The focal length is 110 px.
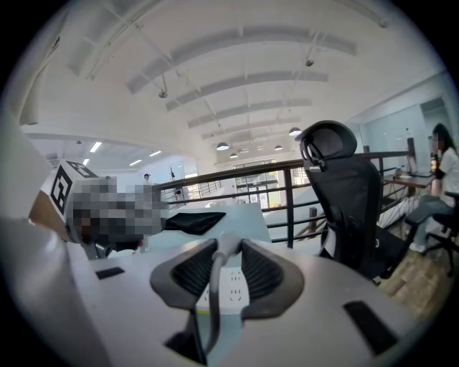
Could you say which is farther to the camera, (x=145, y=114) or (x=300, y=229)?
(x=145, y=114)

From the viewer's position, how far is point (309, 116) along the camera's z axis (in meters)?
3.970

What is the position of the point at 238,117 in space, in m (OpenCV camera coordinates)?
(0.295, -2.973, 4.377)

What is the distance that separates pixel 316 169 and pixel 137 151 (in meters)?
6.913

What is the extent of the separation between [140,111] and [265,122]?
16.795ft

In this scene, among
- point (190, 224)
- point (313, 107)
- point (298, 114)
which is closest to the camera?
point (190, 224)

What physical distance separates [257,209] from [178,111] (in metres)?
4.505

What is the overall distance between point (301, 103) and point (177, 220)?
566.0cm

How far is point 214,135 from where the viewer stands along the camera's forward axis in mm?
5404

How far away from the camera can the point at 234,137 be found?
5.757 m

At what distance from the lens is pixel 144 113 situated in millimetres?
2493

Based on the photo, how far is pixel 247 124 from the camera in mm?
4917

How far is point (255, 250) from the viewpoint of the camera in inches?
3.01

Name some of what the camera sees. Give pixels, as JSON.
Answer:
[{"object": "grey cable", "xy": [213, 293]}]

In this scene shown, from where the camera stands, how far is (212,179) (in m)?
1.015

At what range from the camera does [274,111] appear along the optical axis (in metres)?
4.005

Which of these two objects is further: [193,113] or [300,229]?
[193,113]

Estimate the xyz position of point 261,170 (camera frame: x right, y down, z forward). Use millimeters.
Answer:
(256, -117, 914)
